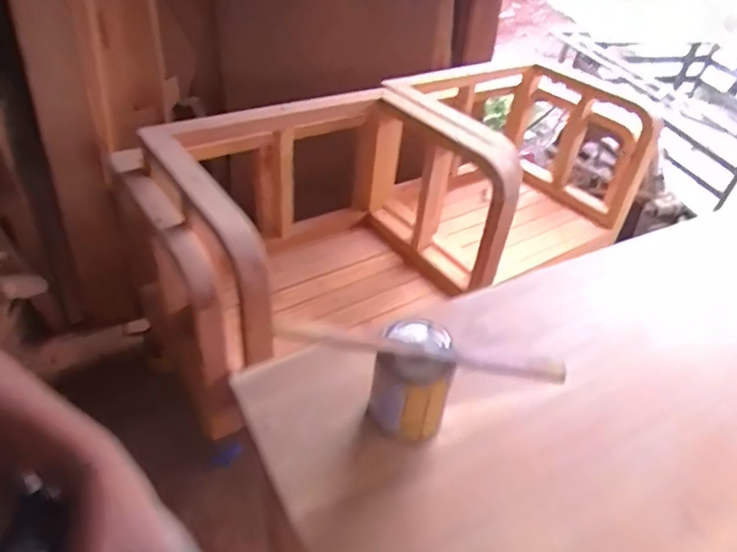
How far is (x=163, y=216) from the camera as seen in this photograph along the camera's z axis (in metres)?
1.290

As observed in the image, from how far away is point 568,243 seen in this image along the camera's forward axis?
79.00 inches

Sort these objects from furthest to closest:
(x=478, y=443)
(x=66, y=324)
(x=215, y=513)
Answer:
(x=66, y=324) → (x=215, y=513) → (x=478, y=443)

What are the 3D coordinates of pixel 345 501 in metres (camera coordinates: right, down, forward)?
(-0.028, 0.275, 0.659)

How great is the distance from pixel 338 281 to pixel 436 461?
3.432 feet

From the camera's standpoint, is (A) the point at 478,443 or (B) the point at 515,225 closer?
(A) the point at 478,443

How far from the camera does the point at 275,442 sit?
0.695 meters

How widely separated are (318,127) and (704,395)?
1327mm

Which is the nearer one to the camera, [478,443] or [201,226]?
[478,443]

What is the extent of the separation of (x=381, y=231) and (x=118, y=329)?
958 mm

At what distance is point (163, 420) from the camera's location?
149.8 centimetres

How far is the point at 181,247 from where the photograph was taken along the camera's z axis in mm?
1246

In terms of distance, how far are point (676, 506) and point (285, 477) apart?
0.503 meters

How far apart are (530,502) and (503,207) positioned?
3.019 ft

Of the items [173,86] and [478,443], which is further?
[173,86]

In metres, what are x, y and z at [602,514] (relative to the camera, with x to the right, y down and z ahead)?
(0.291, 0.296, 0.671)

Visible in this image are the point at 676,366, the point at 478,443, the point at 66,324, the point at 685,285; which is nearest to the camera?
the point at 478,443

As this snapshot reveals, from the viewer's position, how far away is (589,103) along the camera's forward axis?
2033mm

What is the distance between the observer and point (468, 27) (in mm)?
2292

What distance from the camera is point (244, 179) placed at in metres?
1.711

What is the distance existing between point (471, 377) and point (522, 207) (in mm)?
1487

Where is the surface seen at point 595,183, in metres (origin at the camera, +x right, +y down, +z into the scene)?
(1.043, -0.425, 2.485)

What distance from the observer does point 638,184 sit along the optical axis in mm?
1986
